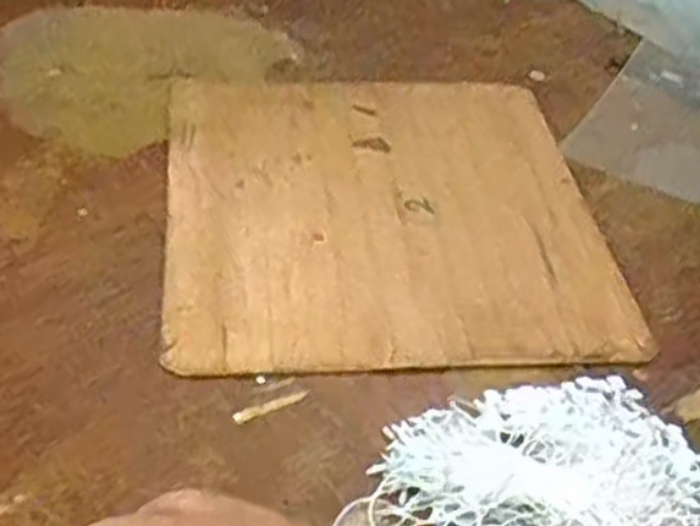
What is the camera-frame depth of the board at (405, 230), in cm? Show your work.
Edges: (162, 330), (652, 333)
True size parallel to the image plane: about 29.3 cm
Size in the image = sqrt((652 - 162)^2 + (333 - 330)^2) = 490 px
Focal length: about 980 px
Distance from the camera = focal length * true size / size in the image = 980 * 29.3 / 490 = 58.6 cm
